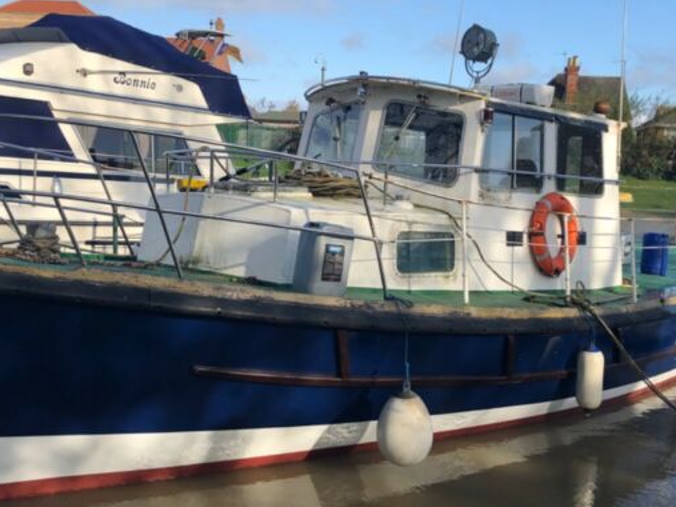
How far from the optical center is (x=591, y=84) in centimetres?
4743

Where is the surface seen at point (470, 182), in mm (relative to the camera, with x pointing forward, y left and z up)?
(7093, -1169, 632)

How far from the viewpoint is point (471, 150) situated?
23.4 ft

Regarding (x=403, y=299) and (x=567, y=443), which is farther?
(x=567, y=443)

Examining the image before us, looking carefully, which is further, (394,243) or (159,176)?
(159,176)

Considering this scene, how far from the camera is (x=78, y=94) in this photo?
40.0 ft

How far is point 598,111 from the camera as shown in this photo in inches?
336

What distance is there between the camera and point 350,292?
6146 mm

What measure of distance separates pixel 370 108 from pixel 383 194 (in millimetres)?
879

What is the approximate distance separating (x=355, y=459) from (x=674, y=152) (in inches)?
1527

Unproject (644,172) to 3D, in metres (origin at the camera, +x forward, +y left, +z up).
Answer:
(40.21, -15.48, 4.07)

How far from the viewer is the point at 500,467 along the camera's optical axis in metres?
6.38

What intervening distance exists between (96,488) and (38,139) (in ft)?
23.0

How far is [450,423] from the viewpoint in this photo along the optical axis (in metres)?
6.55

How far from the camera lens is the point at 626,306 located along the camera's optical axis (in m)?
7.44

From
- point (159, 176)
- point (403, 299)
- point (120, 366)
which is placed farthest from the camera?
point (159, 176)

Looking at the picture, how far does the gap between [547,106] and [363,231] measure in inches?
102

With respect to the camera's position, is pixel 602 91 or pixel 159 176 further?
pixel 602 91

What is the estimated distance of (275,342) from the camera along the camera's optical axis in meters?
5.38

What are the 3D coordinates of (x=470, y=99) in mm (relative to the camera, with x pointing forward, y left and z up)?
(7127, -1176, 1371)

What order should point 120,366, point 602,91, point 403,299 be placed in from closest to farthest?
point 120,366 → point 403,299 → point 602,91

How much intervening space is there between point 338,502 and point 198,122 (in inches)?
361

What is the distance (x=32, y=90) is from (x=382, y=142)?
6568 millimetres
